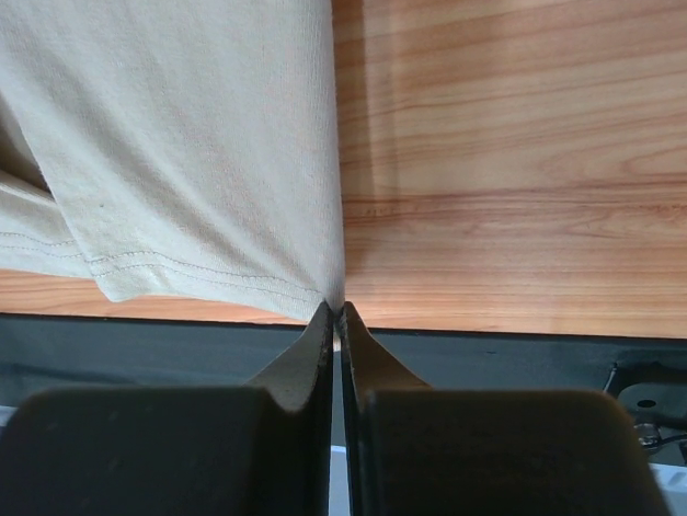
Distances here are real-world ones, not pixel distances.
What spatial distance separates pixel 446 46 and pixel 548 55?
23 mm

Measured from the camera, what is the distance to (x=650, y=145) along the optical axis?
0.344ft

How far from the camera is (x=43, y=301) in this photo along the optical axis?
0.221 m

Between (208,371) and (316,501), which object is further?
(208,371)

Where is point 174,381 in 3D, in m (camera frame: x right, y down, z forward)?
(-0.100, 0.074, 0.251)

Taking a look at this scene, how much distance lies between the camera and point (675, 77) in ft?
0.306

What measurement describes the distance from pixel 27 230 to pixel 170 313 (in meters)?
0.069

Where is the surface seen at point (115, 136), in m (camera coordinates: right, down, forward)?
(-0.074, -0.039, 0.135)

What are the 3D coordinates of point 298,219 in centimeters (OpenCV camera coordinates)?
(-1.5, -1.3, 13.9)

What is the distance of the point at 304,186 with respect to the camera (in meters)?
0.129

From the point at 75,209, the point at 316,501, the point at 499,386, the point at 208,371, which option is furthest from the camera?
the point at 208,371

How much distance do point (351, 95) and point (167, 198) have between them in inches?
3.07

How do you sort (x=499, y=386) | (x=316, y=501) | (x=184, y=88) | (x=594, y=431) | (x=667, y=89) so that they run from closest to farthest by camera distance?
(x=594, y=431), (x=316, y=501), (x=667, y=89), (x=184, y=88), (x=499, y=386)

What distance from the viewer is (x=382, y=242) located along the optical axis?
14.5 centimetres

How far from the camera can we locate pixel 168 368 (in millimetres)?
240

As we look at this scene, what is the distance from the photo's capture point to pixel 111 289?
184 millimetres

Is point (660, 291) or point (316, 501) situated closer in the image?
point (316, 501)

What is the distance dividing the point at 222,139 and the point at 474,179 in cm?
7.6

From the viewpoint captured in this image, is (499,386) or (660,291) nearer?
(660,291)

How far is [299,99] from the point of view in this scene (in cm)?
11.1

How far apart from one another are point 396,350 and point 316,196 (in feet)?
0.286

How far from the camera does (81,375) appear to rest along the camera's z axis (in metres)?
0.271
